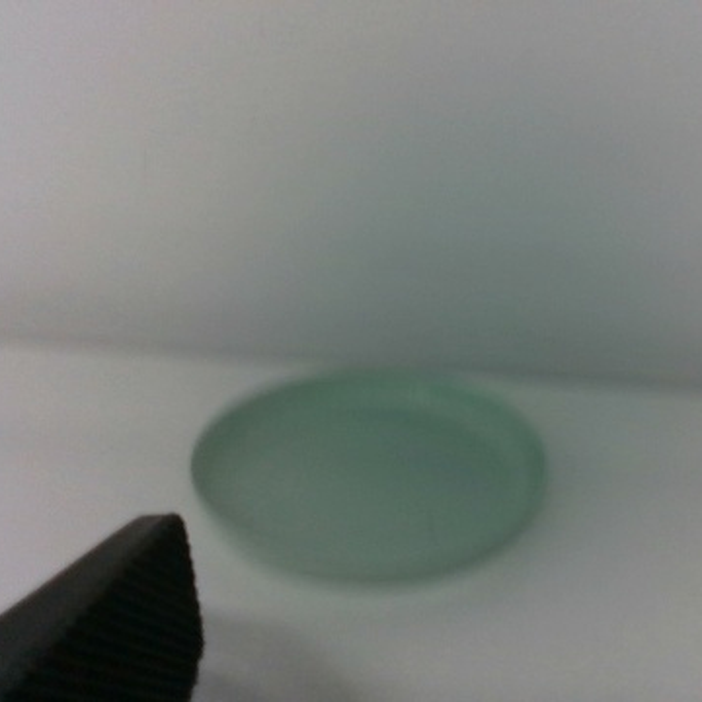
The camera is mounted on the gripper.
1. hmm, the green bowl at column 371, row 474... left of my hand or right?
left
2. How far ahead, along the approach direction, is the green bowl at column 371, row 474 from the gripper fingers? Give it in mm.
332
